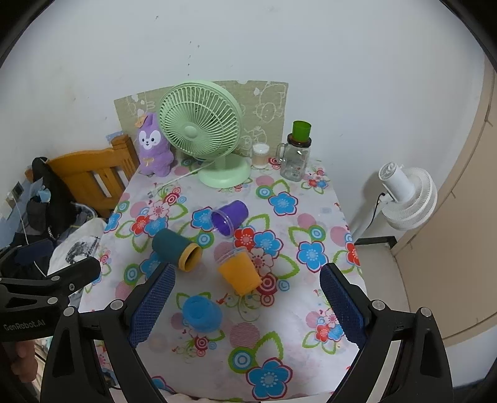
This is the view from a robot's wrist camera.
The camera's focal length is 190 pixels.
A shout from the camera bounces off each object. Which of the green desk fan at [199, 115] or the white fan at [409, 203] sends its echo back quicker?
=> the green desk fan
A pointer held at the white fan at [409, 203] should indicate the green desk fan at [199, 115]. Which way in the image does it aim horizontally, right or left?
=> left
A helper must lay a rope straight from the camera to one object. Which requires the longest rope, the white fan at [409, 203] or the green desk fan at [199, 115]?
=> the white fan
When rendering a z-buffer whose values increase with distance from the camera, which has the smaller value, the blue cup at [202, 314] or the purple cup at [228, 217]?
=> the blue cup
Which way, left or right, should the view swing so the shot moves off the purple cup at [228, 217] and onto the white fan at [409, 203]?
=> right
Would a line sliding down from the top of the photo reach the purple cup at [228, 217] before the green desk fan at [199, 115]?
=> no
